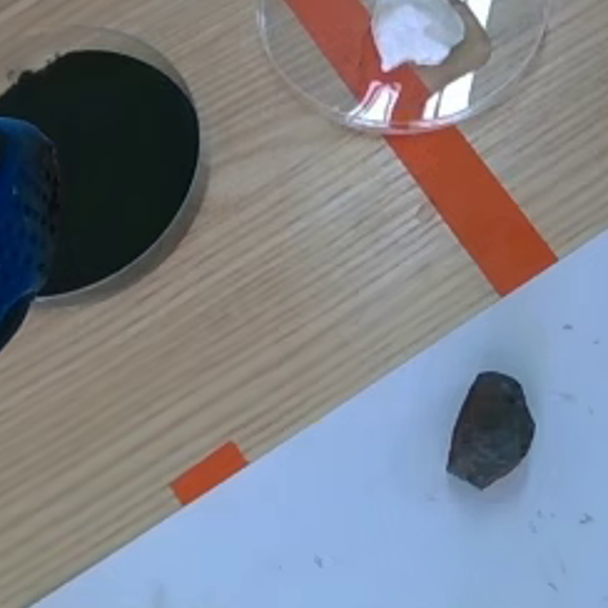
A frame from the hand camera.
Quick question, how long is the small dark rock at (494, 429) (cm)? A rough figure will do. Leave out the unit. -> 3
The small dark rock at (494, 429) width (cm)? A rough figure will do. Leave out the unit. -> 2
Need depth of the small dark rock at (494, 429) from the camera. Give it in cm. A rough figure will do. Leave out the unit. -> 24
